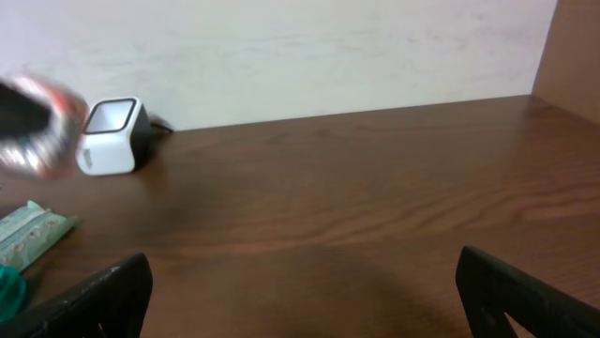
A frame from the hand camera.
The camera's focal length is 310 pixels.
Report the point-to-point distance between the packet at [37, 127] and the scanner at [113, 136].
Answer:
approx 314 millimetres
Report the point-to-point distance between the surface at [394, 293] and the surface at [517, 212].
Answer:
approx 188 millimetres
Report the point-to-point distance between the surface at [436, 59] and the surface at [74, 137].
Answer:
approx 601 millimetres
